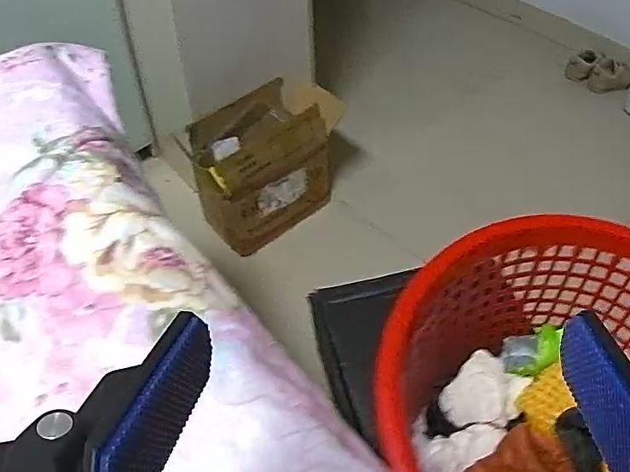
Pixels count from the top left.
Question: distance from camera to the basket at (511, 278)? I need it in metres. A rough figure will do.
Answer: 0.30

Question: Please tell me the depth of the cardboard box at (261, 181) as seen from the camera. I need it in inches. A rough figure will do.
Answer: 40

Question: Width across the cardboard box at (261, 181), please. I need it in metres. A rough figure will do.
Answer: 0.32

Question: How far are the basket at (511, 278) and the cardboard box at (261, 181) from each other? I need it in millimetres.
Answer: 782

